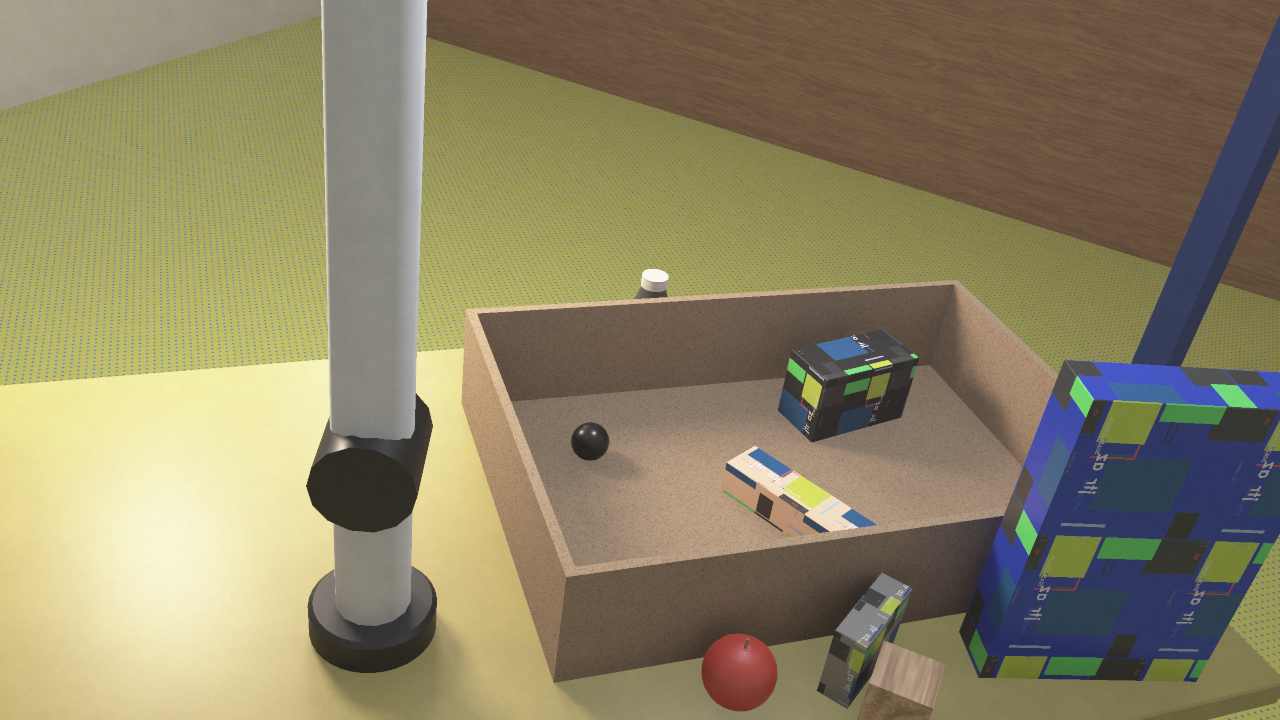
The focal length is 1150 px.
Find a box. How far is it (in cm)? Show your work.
Pixel: (863, 639)
Opposite edges: (825, 695), (900, 582)
Size in the image = √((900 − 825)² + (695 − 582)²) = 136 px
Actual size ≈ 11.6 cm
Distance = focal length × actual size ÷ size in the image = 1150 × 11.6 ÷ 136 = 98.1 cm
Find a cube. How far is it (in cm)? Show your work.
Pixel: (901, 686)
Opposite edges: (870, 679), (934, 701)
Size in the image = √((934 − 870)² + (701 − 679)²) = 68 px
Actual size ≈ 5.3 cm
Distance = focal length × actual size ÷ size in the image = 1150 × 5.3 ÷ 68 = 89.6 cm
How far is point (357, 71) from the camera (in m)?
0.680
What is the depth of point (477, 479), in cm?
115.4
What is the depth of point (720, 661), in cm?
92.5
